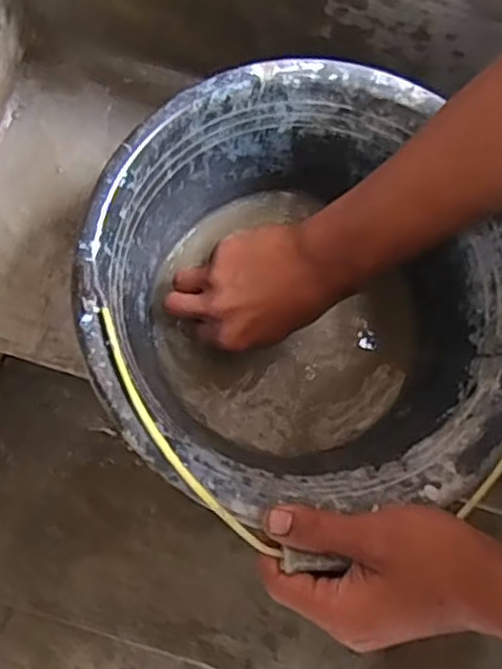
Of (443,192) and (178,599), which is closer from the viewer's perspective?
(443,192)

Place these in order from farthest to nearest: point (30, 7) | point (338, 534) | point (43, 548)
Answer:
point (43, 548) > point (30, 7) > point (338, 534)

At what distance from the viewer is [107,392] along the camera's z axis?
0.414m

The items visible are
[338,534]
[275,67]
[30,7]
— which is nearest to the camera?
[338,534]

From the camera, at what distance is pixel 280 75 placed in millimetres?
460

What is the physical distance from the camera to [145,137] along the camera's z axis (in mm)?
445

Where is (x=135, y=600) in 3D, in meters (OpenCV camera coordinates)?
(-0.137, 0.306, 0.817)

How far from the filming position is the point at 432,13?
0.463 meters

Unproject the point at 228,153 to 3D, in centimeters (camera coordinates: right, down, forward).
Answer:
(-1.9, -13.7, 51.7)

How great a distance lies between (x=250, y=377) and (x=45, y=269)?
20.7cm

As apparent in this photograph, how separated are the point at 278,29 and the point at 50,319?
1.010 feet

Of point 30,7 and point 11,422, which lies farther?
point 11,422

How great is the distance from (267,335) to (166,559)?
0.433m

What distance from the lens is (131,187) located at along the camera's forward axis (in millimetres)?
454

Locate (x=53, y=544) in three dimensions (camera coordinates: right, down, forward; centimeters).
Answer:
(-23.5, 24.8, 81.9)

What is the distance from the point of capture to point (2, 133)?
0.611 metres

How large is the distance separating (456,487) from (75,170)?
41.5cm

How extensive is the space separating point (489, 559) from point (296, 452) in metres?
0.192

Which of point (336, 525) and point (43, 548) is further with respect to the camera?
point (43, 548)

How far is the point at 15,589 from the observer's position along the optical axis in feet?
2.606

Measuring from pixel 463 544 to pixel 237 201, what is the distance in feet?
1.039

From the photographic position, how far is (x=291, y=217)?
0.586 metres

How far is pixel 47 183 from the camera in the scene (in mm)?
618
